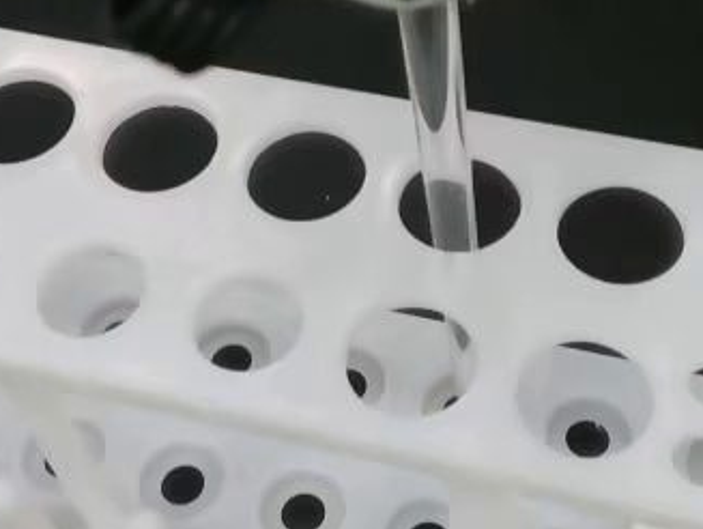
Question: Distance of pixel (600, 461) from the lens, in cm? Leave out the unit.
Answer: 20.7

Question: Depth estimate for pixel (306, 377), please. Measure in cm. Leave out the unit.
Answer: 21.8

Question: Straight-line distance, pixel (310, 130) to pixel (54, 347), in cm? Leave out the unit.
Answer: 6.2

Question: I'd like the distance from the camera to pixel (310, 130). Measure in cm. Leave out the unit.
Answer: 24.7

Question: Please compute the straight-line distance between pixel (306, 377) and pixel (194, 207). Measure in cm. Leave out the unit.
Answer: 4.1

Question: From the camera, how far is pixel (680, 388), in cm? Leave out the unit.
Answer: 21.2

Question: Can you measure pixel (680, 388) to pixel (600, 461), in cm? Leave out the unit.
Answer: 1.9

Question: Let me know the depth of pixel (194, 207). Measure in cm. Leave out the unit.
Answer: 23.8

